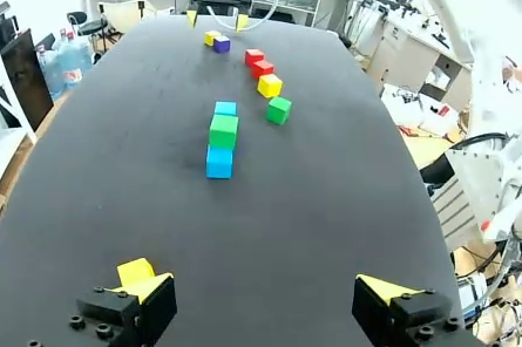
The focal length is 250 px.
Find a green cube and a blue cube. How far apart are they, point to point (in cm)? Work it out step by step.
Green cube: at (224, 124), depth ≈ 28.2 cm
Blue cube: at (219, 160), depth ≈ 29.0 cm
Offset across the image ≈ 4.2 cm
Depth offset = 29.0 - 28.2 = 0.8 cm
Distance = sqrt(offset across the image^2 + depth offset^2) = sqrt(4.2^2 + 0.8^2) = 4.3 cm
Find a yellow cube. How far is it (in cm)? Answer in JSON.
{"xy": [269, 83], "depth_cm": 40.4}
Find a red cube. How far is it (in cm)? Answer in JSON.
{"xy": [253, 54], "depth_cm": 46.5}
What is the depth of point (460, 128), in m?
2.19
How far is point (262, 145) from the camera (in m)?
0.35
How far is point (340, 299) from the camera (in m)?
0.24
